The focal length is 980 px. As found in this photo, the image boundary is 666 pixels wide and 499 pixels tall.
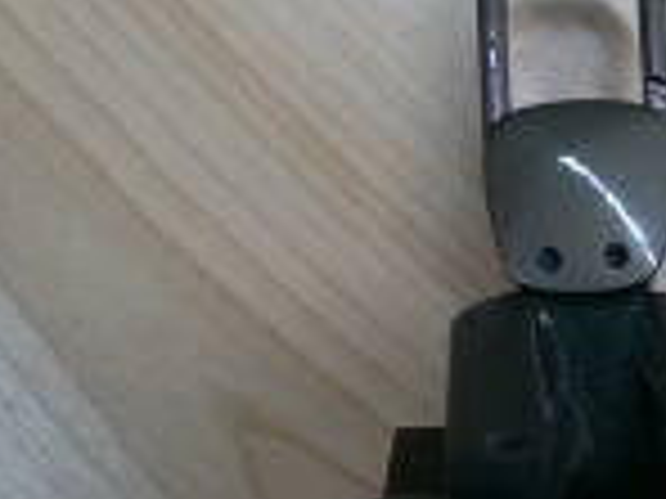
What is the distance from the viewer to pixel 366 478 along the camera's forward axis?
11.9 cm

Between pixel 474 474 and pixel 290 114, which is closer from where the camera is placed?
pixel 474 474

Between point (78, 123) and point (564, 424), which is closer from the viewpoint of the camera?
point (564, 424)

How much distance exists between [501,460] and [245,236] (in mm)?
62

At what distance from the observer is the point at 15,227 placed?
129 millimetres

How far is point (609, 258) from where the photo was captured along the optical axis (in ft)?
0.270

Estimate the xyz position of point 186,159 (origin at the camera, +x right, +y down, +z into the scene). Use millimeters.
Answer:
(-17, -11, 127)

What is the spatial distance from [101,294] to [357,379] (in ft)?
0.109

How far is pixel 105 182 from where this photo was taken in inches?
5.03

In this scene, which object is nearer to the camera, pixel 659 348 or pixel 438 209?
pixel 659 348

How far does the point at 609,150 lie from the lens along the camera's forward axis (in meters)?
0.083

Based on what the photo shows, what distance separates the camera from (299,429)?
12.1 centimetres

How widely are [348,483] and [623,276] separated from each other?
0.052m

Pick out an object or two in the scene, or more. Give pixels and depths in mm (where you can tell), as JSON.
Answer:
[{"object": "grey metal snap hook", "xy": [578, 96]}, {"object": "wooden table", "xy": [2, 231], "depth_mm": 129}]

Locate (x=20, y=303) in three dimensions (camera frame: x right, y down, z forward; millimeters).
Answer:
(-37, 7, 128)

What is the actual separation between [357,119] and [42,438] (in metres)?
0.055

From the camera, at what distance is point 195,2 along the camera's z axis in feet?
0.422

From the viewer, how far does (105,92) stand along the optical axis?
12.9cm
